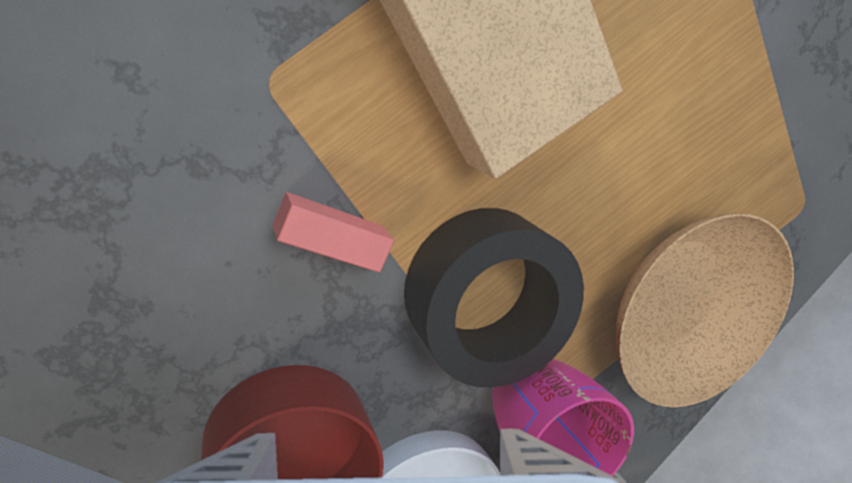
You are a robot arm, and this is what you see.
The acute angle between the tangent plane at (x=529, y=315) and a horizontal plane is 90 deg.
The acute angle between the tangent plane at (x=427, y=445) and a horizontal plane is 88 deg.
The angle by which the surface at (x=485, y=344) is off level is 90 deg.
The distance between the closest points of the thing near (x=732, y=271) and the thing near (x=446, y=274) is 4 centimeters.
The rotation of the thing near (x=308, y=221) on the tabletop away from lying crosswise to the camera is 26 deg.
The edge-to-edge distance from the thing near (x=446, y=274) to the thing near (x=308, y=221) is 3 centimeters.
